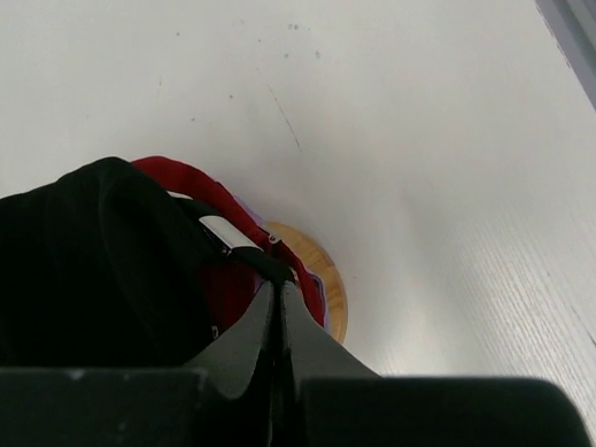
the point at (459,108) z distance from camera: 35.9 centimetres
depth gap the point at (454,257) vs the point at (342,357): 26.5 centimetres
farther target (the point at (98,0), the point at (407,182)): the point at (98,0)
